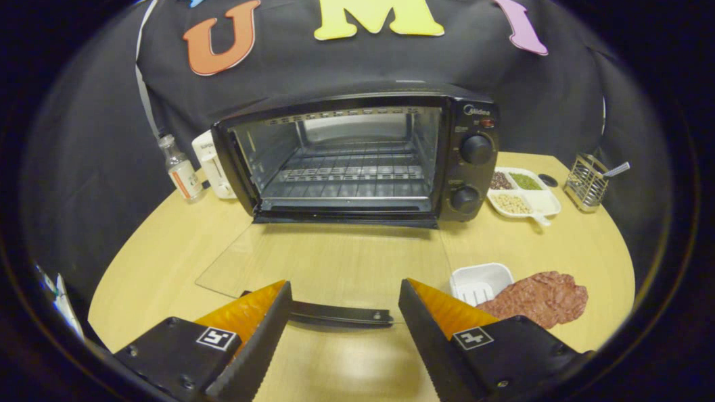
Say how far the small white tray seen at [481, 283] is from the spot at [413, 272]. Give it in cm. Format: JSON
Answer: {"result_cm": 8.4}
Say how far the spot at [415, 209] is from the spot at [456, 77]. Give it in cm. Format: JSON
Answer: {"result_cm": 50.1}
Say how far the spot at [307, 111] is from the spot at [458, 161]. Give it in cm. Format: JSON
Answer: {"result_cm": 17.0}
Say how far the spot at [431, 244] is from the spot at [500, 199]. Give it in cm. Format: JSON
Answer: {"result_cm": 16.4}
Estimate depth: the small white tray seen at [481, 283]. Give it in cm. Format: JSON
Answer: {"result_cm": 19.1}
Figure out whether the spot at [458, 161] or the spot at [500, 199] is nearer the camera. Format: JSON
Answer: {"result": "spot at [458, 161]"}
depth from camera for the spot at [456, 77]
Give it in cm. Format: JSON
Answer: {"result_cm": 46.9}
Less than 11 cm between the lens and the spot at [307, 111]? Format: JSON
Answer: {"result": false}
